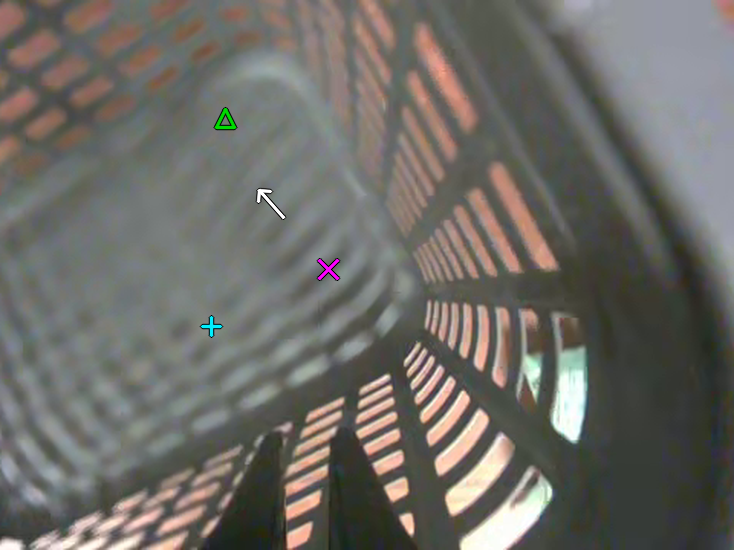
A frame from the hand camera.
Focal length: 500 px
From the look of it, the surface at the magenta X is 35 centimeters from the camera.
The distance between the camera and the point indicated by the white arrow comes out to 35 centimeters.
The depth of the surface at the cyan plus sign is 35 centimeters.
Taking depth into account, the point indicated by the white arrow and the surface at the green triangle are 6 centimeters apart.
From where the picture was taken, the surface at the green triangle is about 35 centimeters away.
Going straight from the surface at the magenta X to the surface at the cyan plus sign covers 9 centimeters.
